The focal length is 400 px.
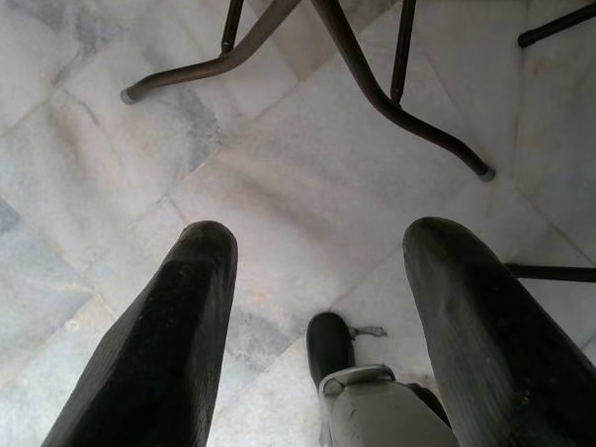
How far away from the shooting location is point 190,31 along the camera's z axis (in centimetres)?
73.0

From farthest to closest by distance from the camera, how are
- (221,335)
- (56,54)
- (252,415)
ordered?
1. (56,54)
2. (252,415)
3. (221,335)

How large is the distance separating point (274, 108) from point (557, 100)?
1.737ft

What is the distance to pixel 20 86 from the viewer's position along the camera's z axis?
0.714 m

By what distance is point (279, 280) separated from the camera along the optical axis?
2.183ft

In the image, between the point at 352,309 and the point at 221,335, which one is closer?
the point at 221,335

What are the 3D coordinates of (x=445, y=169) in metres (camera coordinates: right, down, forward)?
(0.254, -0.093, 0.697)

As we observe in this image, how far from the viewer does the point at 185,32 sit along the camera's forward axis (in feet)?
2.395

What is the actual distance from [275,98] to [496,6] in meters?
0.482

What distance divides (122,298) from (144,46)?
447 mm

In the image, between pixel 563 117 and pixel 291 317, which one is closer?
pixel 291 317

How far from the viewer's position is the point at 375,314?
659 mm

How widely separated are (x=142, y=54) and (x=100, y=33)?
9.2 cm

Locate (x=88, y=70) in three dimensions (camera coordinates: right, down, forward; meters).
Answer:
(-0.376, -0.274, 0.719)

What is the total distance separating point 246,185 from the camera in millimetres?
687

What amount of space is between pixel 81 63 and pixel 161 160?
0.239m

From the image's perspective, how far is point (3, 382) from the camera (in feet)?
2.117

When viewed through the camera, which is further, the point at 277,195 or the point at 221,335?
the point at 277,195

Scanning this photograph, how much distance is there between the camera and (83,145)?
698mm

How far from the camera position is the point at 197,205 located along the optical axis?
2.237 feet

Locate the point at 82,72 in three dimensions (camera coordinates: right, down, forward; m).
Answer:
(-0.387, -0.271, 0.719)

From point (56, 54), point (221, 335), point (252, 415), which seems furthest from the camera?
point (56, 54)

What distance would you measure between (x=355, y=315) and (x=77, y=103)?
1.991 feet
